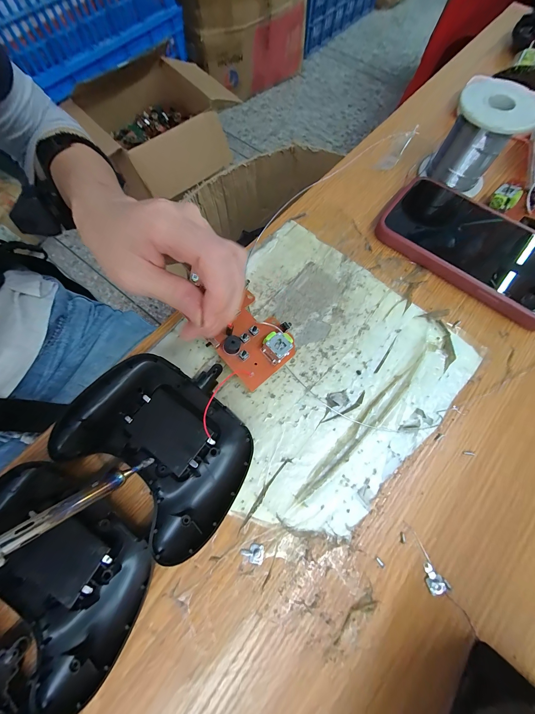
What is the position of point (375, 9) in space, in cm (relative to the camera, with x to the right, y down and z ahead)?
(66.8, -214.0, 157.4)

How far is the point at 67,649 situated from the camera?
0.476 feet

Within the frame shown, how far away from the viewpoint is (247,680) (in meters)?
0.14

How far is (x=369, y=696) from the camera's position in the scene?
14.5cm

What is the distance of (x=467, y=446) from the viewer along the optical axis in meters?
0.19

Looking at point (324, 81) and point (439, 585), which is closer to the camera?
point (439, 585)

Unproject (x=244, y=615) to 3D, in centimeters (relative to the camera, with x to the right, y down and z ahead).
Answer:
(-1.4, 15.6, 15.4)

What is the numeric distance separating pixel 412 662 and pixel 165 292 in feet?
0.84

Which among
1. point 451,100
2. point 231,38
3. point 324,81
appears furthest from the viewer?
point 324,81

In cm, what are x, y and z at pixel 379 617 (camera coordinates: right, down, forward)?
(6.8, 15.7, 15.4)

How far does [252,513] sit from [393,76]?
2.36m

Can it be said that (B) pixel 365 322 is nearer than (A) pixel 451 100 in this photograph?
Yes

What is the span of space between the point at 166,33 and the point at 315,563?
159.8 centimetres

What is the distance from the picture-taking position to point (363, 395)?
0.19 metres

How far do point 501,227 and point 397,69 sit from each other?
83.48 inches

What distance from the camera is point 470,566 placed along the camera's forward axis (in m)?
0.16

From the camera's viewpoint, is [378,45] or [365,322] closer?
[365,322]

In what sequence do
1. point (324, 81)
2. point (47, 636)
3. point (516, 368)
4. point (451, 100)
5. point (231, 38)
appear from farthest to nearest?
point (324, 81) > point (231, 38) > point (451, 100) > point (516, 368) > point (47, 636)

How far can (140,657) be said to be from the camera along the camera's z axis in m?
0.15

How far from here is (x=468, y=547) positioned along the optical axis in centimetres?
16.7

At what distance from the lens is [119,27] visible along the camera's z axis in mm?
863

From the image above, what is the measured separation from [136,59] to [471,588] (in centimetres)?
160.9
